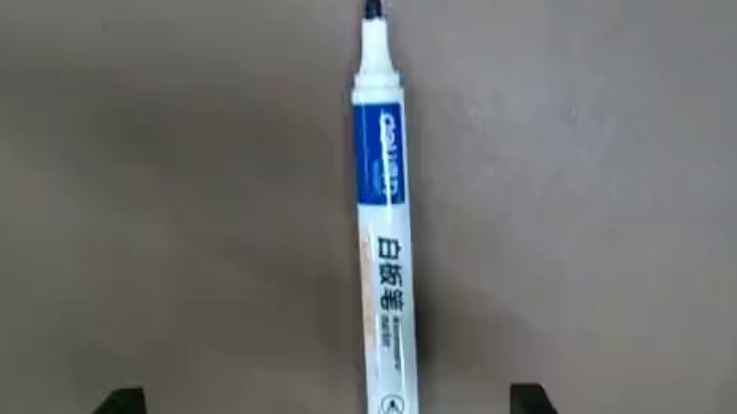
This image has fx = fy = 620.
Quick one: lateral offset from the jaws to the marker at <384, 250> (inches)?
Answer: That's 0.5in to the right.
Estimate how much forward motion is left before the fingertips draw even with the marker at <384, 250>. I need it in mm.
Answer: The marker at <384, 250> is 21mm ahead.
